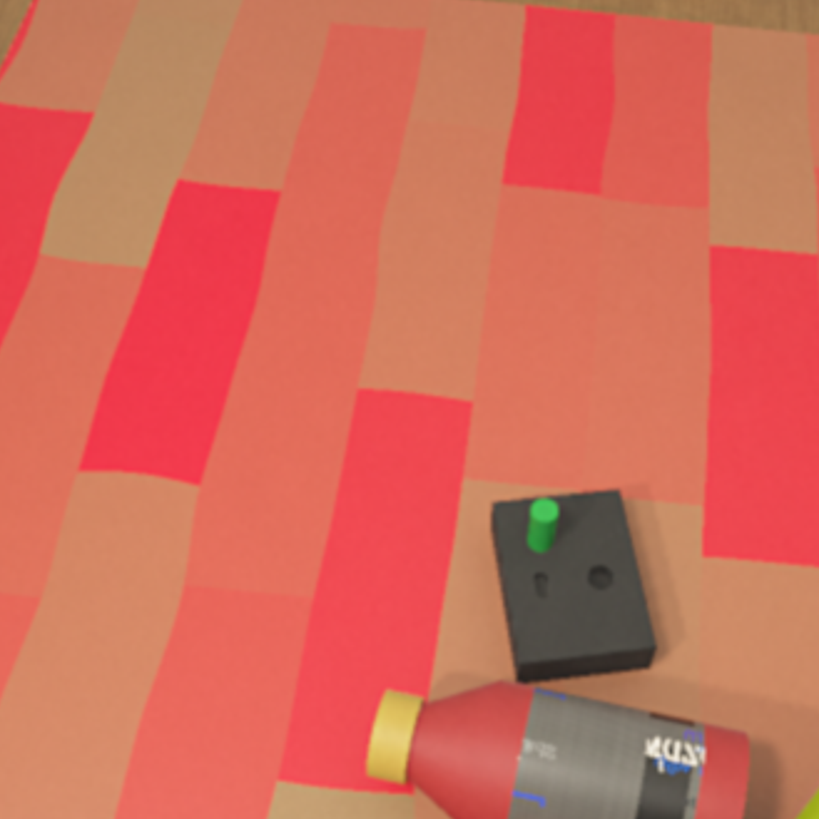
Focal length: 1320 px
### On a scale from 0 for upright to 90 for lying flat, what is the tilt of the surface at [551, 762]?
around 74 deg

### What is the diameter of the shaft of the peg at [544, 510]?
around 1 centimetre

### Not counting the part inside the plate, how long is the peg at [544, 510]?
around 2 centimetres

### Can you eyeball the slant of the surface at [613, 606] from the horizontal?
around 0 deg

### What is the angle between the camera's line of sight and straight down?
around 36 deg

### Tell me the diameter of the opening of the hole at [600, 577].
around 1 centimetre

